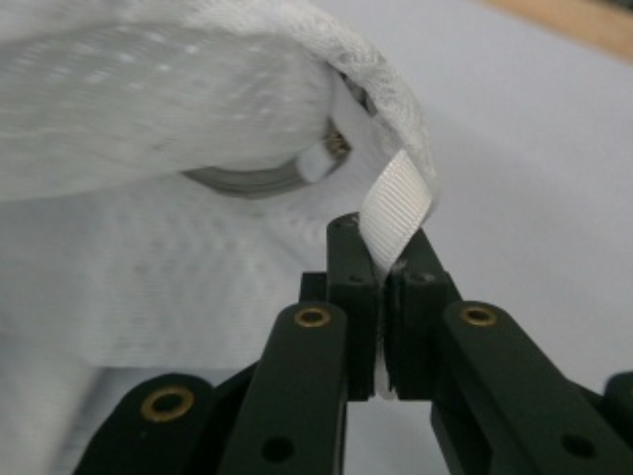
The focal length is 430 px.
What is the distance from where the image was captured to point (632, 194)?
7.04 inches

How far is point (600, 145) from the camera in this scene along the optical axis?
7.67 inches

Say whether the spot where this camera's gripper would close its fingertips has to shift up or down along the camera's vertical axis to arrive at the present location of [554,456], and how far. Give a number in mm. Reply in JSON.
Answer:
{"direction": "down", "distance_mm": 17}

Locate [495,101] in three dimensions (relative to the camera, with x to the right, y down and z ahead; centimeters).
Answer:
(9.6, -7.2, 22.2)

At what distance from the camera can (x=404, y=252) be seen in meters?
0.090

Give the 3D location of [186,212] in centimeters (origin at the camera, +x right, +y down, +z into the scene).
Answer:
(-5.5, -1.1, 19.0)

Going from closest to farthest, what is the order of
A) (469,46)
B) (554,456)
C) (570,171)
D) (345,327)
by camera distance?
(554,456)
(345,327)
(570,171)
(469,46)

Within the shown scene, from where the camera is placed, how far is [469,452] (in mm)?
64

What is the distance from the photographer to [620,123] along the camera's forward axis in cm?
19.8

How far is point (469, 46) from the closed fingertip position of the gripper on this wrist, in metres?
0.195

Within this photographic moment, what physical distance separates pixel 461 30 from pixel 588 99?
8.7cm

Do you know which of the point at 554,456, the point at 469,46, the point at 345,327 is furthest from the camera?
the point at 469,46

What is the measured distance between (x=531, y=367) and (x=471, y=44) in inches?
9.37

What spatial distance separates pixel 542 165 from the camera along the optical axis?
19.7 centimetres

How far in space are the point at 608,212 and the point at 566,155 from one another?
3.5 centimetres

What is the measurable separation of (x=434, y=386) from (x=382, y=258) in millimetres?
28

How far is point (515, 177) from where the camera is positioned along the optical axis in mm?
198

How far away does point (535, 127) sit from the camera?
0.209 m

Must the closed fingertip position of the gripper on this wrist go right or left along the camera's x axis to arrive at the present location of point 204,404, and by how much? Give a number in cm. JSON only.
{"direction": "left", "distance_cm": 3.1}

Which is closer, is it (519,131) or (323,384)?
(323,384)

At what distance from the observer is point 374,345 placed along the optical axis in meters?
0.080

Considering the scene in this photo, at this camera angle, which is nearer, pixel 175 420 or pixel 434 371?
pixel 175 420

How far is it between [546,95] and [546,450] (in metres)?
0.219

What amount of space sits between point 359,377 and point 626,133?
19.8 centimetres

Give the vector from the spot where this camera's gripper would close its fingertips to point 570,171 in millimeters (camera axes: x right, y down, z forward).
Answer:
(102, -37, 80)

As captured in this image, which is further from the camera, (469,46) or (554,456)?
(469,46)

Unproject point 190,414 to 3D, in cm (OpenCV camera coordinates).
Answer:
(-1.5, 2.2, 5.4)
